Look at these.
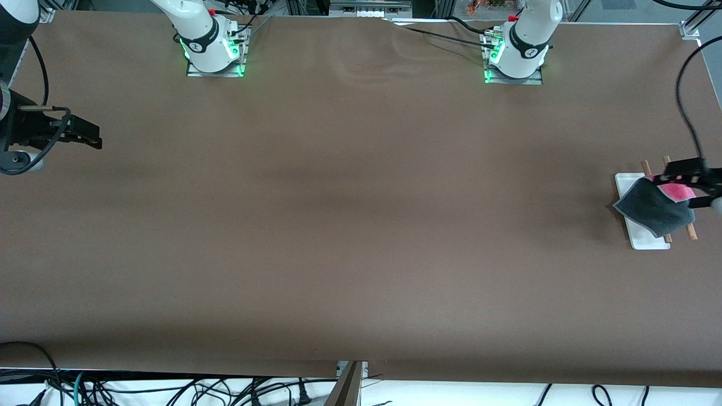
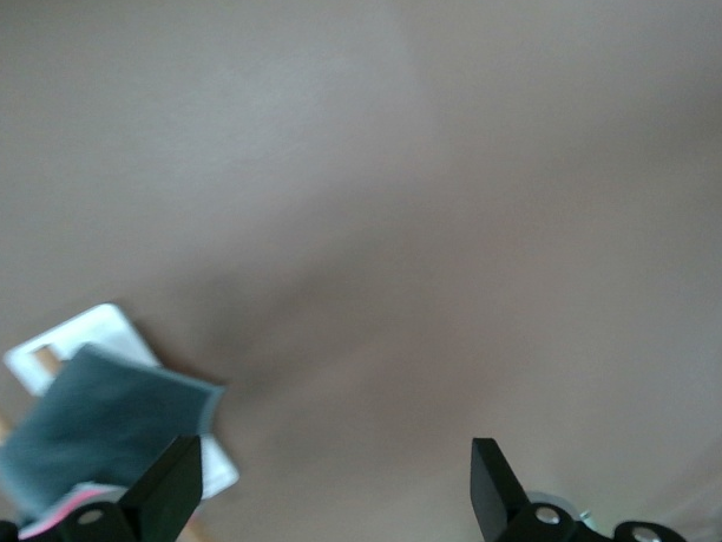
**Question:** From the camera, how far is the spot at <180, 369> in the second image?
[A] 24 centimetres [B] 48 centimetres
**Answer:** B

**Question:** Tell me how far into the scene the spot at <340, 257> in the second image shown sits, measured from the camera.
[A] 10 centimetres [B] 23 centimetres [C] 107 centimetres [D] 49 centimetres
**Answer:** D

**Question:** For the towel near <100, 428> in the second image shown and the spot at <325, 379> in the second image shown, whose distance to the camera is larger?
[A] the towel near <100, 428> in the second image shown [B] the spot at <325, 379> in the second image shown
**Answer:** B

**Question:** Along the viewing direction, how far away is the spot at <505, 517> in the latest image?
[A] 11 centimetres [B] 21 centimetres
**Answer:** A

